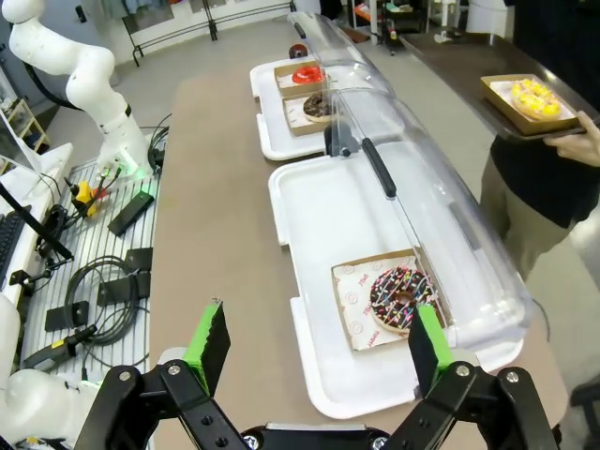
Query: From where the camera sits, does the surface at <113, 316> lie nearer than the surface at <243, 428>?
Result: no
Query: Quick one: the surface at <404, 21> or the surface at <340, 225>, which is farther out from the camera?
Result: the surface at <404, 21>
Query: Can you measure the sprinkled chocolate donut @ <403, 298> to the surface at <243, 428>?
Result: 10.9 inches
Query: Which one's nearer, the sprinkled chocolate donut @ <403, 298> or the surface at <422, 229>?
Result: the surface at <422, 229>
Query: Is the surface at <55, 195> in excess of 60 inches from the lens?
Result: no
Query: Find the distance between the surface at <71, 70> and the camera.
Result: 27.4 inches
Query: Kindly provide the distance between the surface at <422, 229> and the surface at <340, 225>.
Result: 9.7 inches
